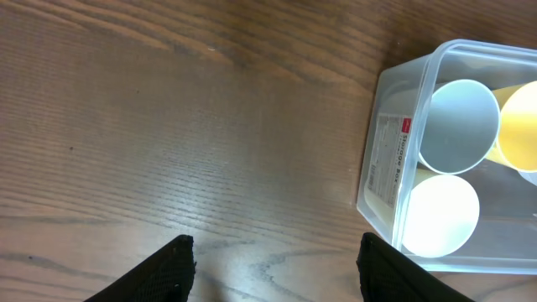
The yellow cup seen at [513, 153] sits 10 inches from the gripper's fingertips.
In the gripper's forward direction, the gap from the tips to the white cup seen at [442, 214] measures 4 inches.
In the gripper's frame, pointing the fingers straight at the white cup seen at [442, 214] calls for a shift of 6 inches to the right and 3 inches down.
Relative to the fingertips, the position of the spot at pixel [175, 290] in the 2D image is lower.
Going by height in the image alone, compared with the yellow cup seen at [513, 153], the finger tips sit lower.
